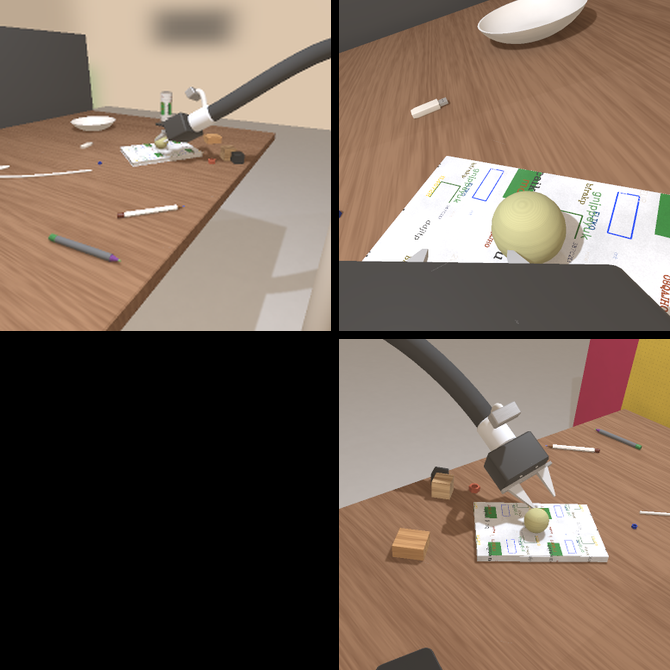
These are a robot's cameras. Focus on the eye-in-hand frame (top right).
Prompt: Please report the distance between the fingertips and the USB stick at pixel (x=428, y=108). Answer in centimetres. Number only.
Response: 25.9

